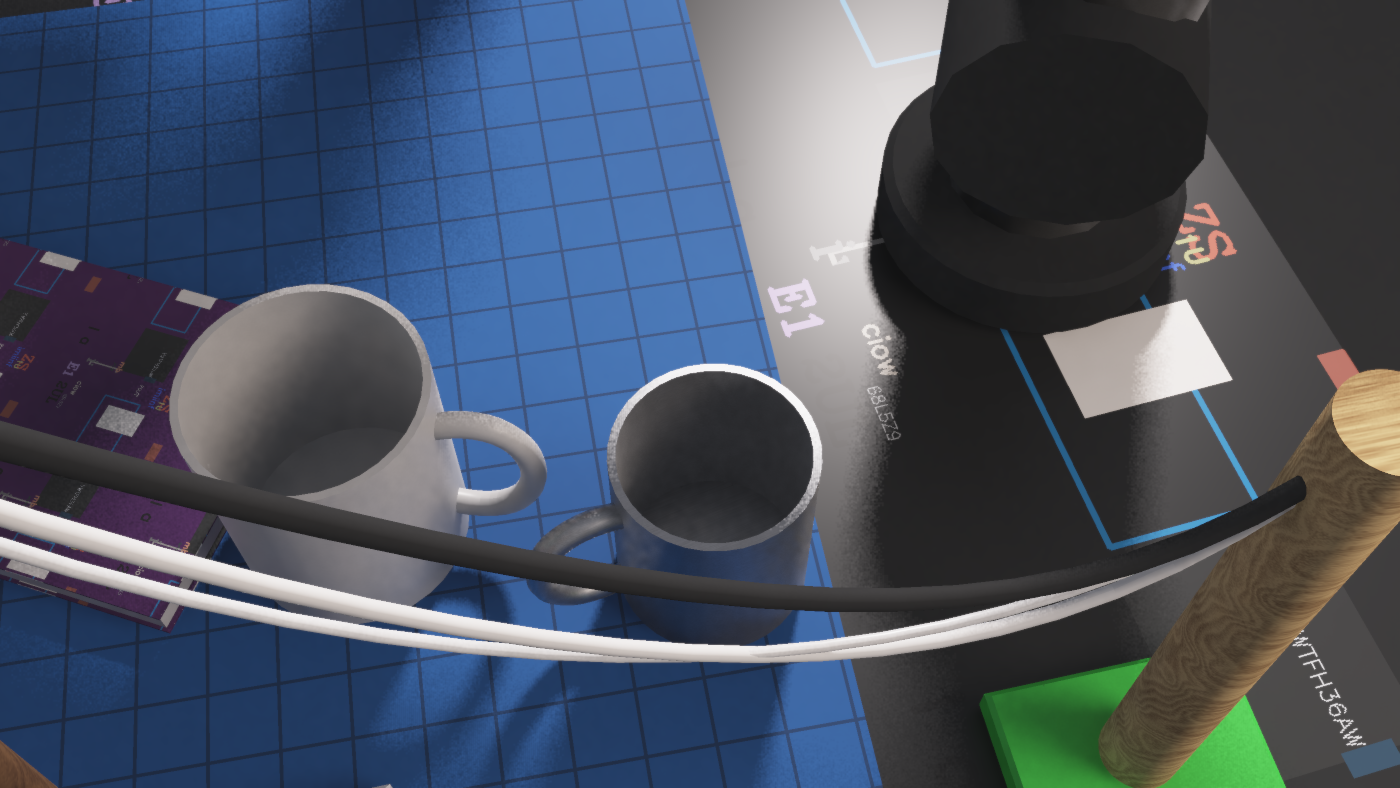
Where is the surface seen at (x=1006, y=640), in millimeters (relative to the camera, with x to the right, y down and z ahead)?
(119, 96, 568)

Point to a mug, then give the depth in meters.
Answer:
[704, 488], 0.598 meters

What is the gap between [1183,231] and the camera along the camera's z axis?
675mm

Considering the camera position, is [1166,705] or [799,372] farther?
[799,372]

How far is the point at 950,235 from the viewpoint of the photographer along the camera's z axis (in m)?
0.629

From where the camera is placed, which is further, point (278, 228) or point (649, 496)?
point (278, 228)

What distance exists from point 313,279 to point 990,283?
0.982ft

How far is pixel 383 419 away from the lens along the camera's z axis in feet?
1.987

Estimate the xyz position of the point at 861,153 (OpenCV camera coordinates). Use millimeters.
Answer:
(77, -115, 700)

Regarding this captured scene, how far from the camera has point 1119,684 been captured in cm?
54.2

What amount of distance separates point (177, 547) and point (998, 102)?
0.358 metres

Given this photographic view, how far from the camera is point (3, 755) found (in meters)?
0.321

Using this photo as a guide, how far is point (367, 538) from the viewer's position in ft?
0.881

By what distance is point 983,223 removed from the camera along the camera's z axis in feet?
2.077

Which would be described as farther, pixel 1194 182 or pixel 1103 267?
pixel 1194 182

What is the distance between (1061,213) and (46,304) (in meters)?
0.432

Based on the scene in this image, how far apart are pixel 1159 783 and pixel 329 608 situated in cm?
34.2

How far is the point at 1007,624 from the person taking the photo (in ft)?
1.272
